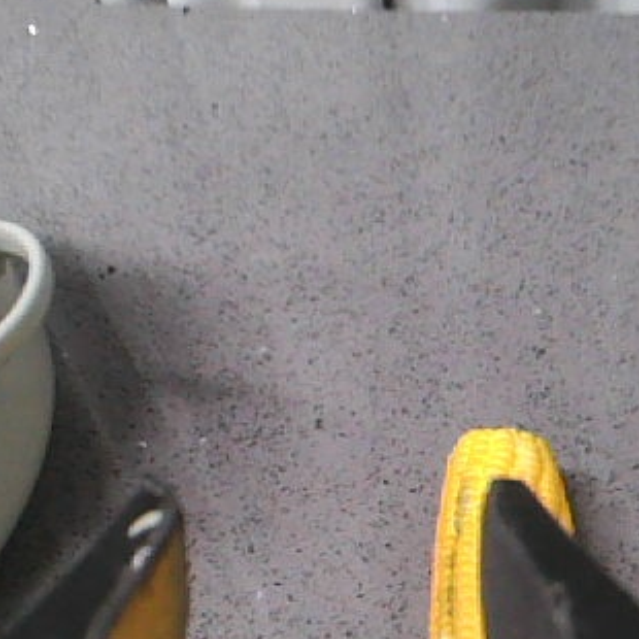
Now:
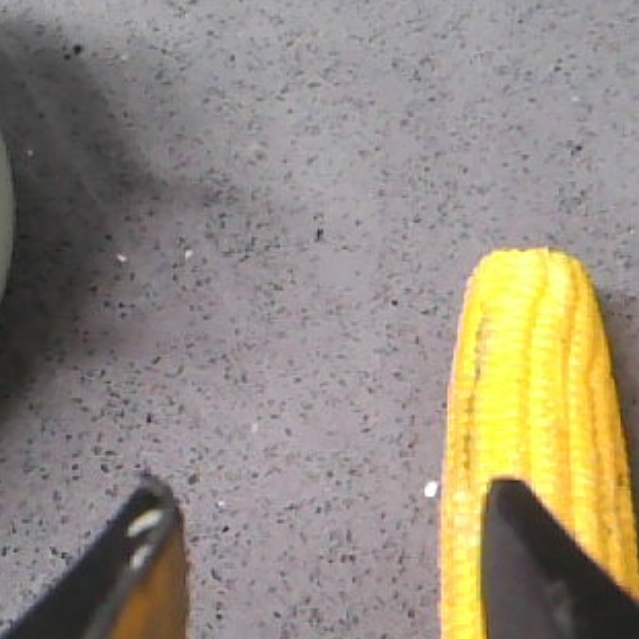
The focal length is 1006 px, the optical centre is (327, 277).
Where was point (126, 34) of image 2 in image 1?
[153, 257]
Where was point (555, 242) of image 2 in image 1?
[524, 428]
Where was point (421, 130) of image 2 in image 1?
[407, 336]
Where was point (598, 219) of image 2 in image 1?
[561, 411]
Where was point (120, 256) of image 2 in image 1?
[142, 443]
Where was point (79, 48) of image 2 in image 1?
[112, 269]
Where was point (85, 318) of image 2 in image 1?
[108, 497]
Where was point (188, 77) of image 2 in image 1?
[206, 292]
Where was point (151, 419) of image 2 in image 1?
hidden
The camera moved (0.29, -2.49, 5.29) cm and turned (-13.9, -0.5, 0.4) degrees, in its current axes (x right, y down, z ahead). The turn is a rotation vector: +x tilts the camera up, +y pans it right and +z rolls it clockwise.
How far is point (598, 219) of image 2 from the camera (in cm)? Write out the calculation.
Same point in image 1: (561, 411)
Lens distortion: small
Without the rotation = (561, 411) rotated by (13.9, 0.5, -0.4) degrees = (570, 164)
Shift in y = 164 - 219 = -55 px
Pixels from centre = 164 - 277 = -113 px
Depth = (focal length · move down - pixels from centre · move ahead) / shift = (1006 · (-2.49) - (-113) · 5.29) / (-55) = (-2504.94 - (-597.77)) / (-55) = -1907.17 / (-55) = 34.7 cm
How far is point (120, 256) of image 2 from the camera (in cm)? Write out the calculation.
Same point in image 1: (142, 443)
Lens distortion: small
Without the rotation = (142, 443) rotated by (13.9, 0.5, -0.4) degrees = (153, 198)
Shift in y = 198 - 256 = -58 px
Pixels from centre = 198 - 277 = -79 px
Depth = (focal length · move down - pixels from centre · move ahead) / shift = (1006 · (-2.49) - (-79) · 5.29) / (-58) = (-2504.94 - (-417.91)) / (-58) = -2087.03 / (-58) = 36.0 cm
